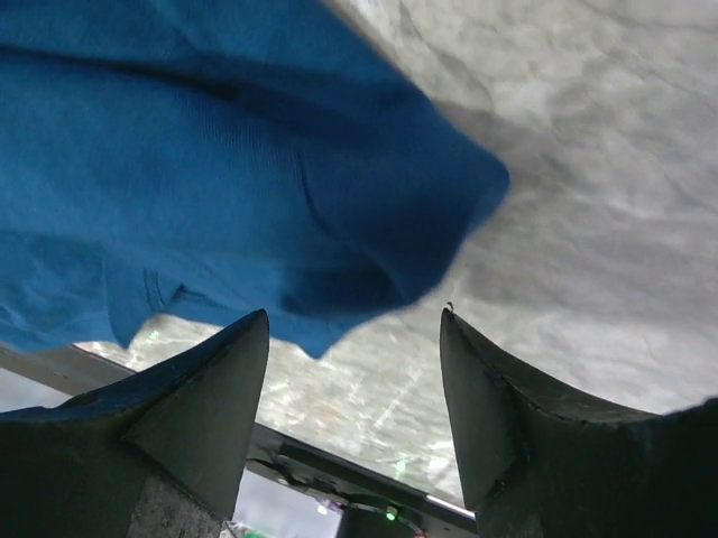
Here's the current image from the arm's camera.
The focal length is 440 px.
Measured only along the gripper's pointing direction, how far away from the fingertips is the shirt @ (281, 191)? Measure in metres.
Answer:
0.011 metres forward.
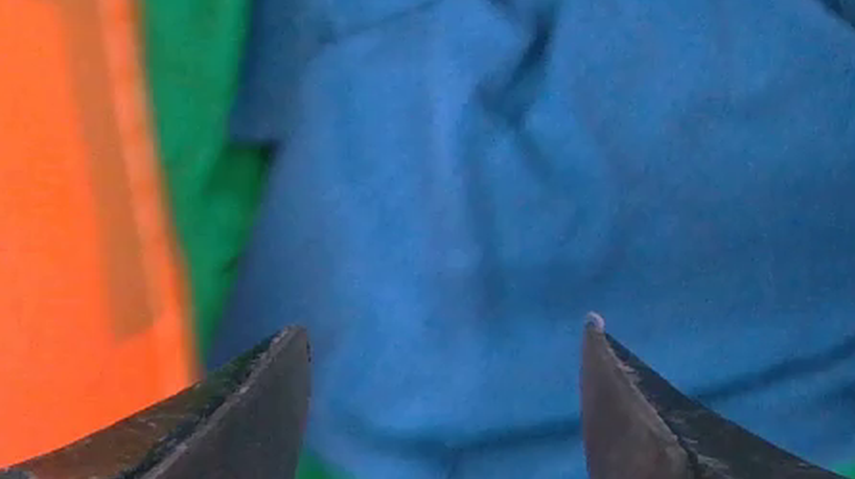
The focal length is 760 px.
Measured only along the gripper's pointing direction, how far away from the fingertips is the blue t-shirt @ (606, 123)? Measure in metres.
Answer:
0.077 metres forward.
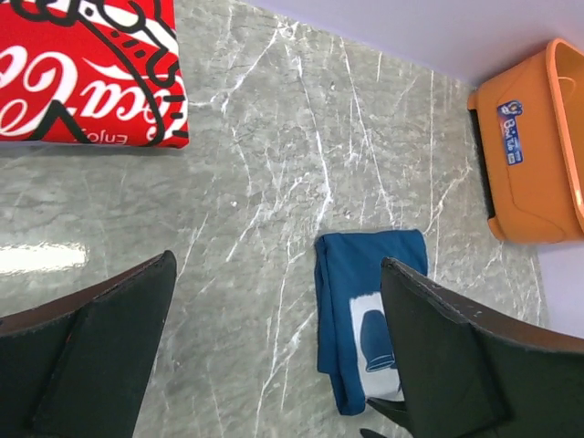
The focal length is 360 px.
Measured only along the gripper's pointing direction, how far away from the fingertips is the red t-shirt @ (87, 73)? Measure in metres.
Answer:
0.202 metres forward.
